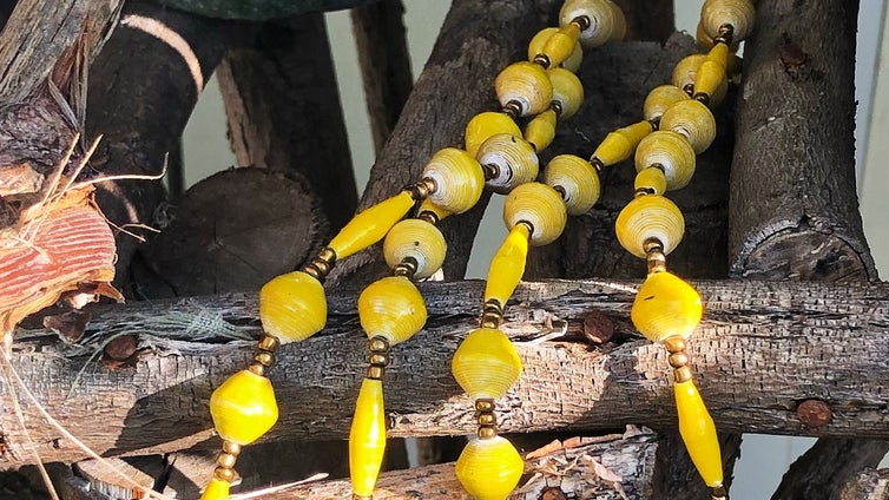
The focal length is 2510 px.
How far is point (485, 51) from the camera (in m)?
0.61
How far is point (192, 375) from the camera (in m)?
0.50
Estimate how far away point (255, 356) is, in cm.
48.7
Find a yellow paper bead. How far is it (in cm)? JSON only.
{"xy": [367, 439], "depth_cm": 47.5}
